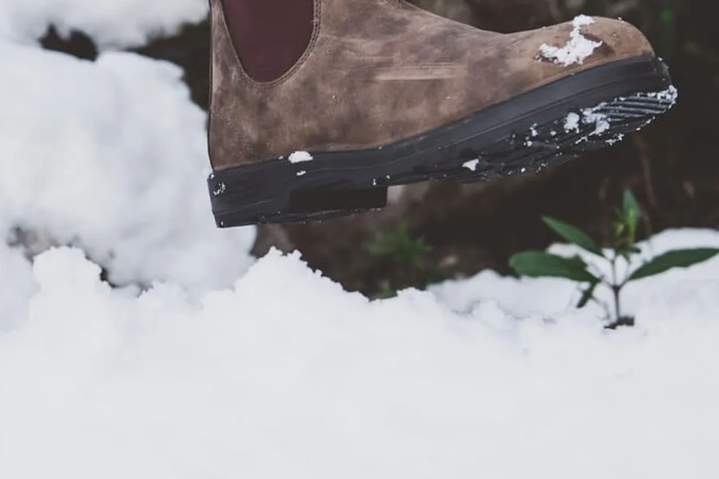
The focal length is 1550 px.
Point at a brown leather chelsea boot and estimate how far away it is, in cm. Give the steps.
Location: (391, 80)
Edge pixels: (213, 70), (673, 97)
Apparent size = √((673 − 213)² + (97 − 70)²) = 461 px
Actual size ≈ 29.5 cm
Distance = focal length × actual size ÷ apparent size = 1550 × 29.5 ÷ 461 = 99.2 cm
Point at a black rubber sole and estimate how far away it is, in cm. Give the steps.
Location: (450, 146)
Edge pixels: (215, 210), (672, 89)
Apparent size = √((672 − 215)² + (210 − 89)²) = 473 px
Actual size ≈ 29.0 cm
Distance = focal length × actual size ÷ apparent size = 1550 × 29.0 ÷ 473 = 95.0 cm
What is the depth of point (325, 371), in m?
0.950
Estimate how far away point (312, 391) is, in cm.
93.6
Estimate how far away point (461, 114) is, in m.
0.948
